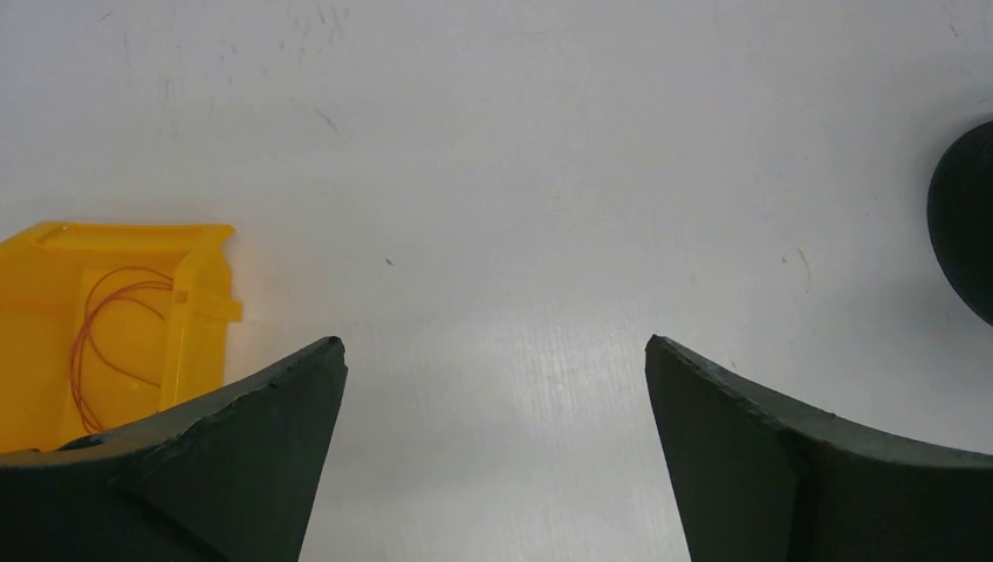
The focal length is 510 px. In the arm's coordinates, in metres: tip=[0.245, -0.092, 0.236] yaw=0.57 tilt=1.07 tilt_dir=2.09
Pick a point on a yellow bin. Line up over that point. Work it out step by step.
Yellow bin: at (47, 294)
Going straight down, the gripper lands at: (473, 369)
Gap right in the picture ≈ -0.278 m
Gap up in the picture ≈ 0.044 m
Picture right, in the arm's axes = (cos(yaw), sin(yaw)) = (cos(0.57), sin(0.57)) = (0.842, 0.540)
Picture up, in the arm's axes = (-sin(yaw), cos(yaw)) = (-0.540, 0.842)
Move = gap right · picture right + gap up · picture up = -0.278 · (0.842, 0.540) + 0.044 · (-0.540, 0.842) = (-0.258, -0.113) m
Goal = tip + move = (0.245, -0.092) + (-0.258, -0.113) = (-0.013, -0.205) m
Length of the move = √((-0.258)² + (-0.113)²) = 0.282 m
Lined up to begin with (within 0.02 m)? 0.282 ≥ 0.02, so no
